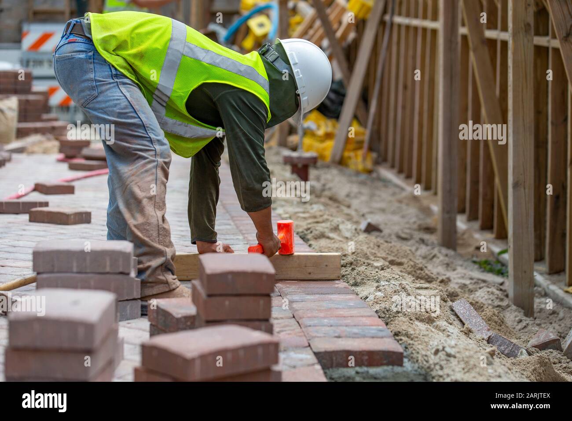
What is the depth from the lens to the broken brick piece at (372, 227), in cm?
595.7
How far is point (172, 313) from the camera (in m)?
2.572
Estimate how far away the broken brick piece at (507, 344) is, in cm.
328.3
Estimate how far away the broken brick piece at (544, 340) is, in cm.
363.9
